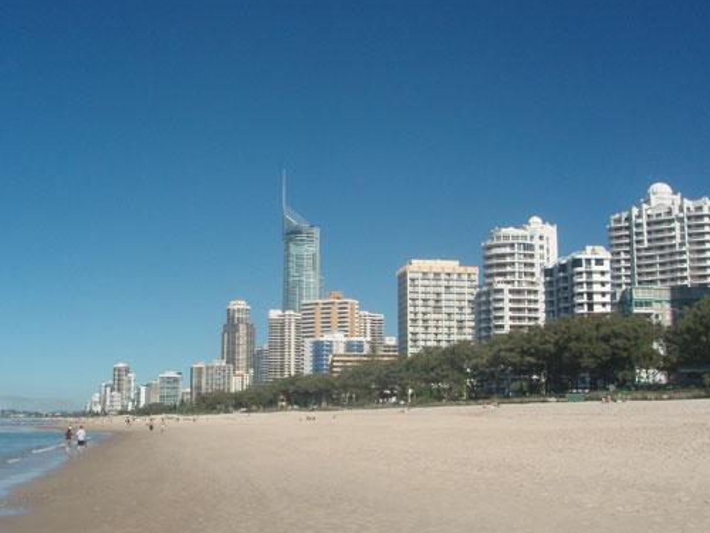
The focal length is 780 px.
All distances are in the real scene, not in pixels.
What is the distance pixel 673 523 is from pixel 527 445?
1592 cm

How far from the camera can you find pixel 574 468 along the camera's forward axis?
806 inches

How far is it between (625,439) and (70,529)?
62.1ft

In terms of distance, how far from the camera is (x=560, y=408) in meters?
56.4

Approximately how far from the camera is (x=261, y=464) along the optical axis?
98.0 ft

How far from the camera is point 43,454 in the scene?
174 ft

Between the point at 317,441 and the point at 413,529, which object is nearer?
the point at 413,529

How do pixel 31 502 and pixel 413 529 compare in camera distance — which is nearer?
pixel 413 529

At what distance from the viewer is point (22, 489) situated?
26888 millimetres

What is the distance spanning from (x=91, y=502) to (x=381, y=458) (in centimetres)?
1037

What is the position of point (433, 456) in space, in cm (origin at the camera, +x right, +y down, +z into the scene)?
(265, 644, 2663)

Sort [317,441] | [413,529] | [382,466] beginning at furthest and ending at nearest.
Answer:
[317,441], [382,466], [413,529]

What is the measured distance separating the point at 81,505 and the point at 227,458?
47.5ft

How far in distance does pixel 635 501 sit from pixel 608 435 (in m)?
15.9

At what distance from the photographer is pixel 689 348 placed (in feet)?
245

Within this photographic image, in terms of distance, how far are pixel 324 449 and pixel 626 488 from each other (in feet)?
66.4

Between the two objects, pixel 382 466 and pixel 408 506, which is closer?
pixel 408 506

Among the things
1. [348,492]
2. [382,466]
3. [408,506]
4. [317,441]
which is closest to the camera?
[408,506]

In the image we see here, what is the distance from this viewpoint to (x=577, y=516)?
13827mm

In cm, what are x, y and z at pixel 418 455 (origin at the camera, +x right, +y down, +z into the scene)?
(221, 665, 2767)

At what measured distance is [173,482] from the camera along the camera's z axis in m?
25.7

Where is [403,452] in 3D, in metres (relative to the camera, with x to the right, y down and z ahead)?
(1.81, 6.93, 29.28)

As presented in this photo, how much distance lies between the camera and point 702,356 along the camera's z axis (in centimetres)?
7411
